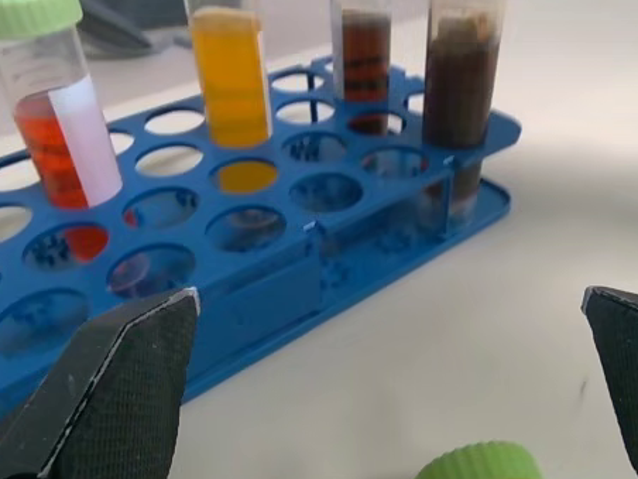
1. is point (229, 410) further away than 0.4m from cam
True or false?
False.
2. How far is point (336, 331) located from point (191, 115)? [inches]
~7.0in
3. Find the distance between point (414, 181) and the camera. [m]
It's about 0.219m away.
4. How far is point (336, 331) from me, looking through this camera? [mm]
Its depth is about 215mm.
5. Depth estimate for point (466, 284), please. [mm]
I'd say 232mm.
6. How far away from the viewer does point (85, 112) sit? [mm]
It's 200mm away.
